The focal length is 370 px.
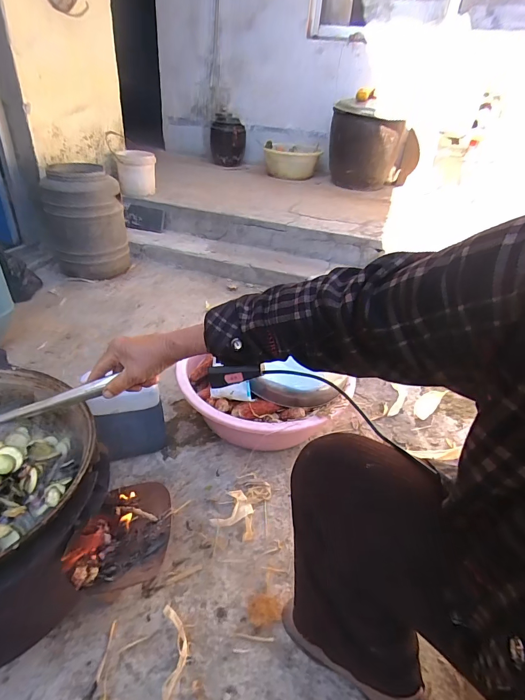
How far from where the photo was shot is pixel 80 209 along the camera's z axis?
4.768 ft

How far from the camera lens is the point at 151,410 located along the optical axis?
83.2cm

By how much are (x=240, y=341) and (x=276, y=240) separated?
151.6 cm

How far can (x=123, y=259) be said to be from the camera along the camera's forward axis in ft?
5.66

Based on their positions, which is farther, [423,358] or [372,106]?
[372,106]

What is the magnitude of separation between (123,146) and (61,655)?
219.4 centimetres

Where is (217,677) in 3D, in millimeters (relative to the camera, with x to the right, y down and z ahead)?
(-68, 500, 566)

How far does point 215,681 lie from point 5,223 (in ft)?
6.35

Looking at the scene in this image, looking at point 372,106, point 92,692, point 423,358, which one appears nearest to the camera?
point 423,358

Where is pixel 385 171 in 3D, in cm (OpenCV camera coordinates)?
(85.4, -124.4, 258.6)

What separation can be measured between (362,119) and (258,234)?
1.14 metres

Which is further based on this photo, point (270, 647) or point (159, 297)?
point (159, 297)

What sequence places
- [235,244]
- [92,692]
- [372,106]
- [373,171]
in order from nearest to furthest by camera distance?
1. [92,692]
2. [235,244]
3. [372,106]
4. [373,171]

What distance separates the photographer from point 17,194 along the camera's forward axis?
1587 mm

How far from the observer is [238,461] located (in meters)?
0.90

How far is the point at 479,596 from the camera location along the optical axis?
9.04 inches

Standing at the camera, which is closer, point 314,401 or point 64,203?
point 314,401

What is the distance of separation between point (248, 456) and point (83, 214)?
1.18 meters

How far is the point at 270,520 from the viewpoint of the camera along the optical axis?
77.5cm

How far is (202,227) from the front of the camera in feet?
6.64

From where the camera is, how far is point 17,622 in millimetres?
420

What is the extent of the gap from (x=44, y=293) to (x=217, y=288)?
2.315ft

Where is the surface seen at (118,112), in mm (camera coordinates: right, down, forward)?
(-752, -1240, 1940)
